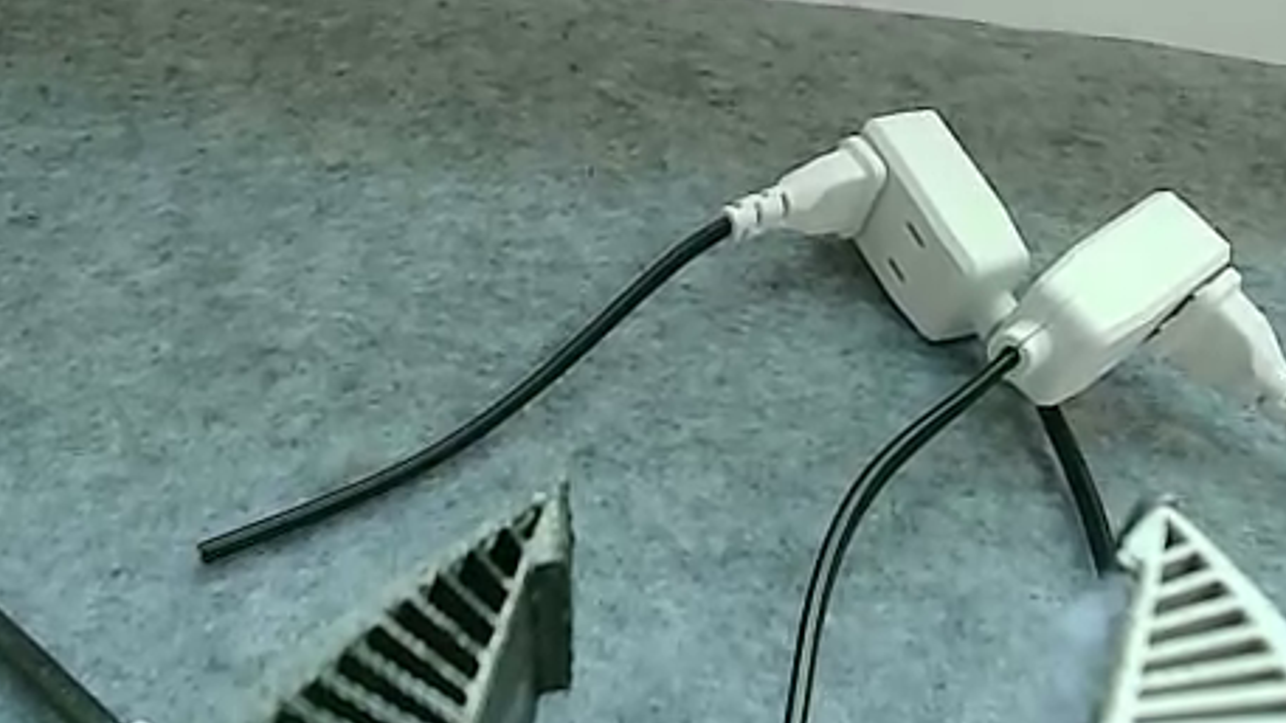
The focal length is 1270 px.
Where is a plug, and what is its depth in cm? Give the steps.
Position in the image: (1112, 291)
Edges: (1066, 253), (1144, 338)
Apparent size = sqrt((1144 - 1066)^2 + (338 - 253)^2) = 115 px
Actual size ≈ 2.2 cm
Depth = focal length * actual size / apparent size = 1270 * 2.2 / 115 = 24.3 cm
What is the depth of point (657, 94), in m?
0.347
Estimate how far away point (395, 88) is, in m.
0.331
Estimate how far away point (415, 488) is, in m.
0.234
